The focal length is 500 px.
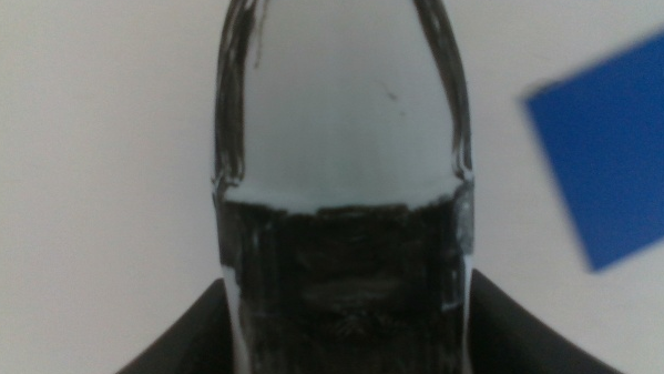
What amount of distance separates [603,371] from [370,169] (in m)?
0.047

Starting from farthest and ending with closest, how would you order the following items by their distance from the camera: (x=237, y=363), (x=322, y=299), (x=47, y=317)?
(x=47, y=317) → (x=237, y=363) → (x=322, y=299)

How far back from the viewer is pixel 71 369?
244 millimetres

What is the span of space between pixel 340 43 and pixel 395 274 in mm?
41

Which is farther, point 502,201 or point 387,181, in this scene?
point 502,201

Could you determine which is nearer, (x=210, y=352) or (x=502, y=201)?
(x=210, y=352)

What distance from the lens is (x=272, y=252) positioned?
86 millimetres

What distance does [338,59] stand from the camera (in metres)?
0.087

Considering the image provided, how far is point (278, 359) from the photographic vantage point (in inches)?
3.34

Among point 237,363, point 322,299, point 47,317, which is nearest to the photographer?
point 322,299

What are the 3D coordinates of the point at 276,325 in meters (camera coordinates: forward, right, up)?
(0.085, -0.009, -0.023)

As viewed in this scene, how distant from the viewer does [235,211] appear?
0.088 m

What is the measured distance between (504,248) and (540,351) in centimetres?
17.3

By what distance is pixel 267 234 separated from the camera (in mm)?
86

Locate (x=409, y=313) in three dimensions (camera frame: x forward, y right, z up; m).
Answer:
(0.086, 0.013, -0.022)

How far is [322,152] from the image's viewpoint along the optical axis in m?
0.087

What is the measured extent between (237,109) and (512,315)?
0.208 feet

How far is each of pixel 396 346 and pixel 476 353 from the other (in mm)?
25

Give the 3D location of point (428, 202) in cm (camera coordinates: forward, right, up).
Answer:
(8.8, 1.7, -0.3)

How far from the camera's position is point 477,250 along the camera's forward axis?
0.816ft

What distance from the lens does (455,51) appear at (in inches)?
9.42

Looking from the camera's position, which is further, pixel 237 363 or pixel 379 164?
pixel 237 363

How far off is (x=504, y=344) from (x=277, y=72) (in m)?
0.061
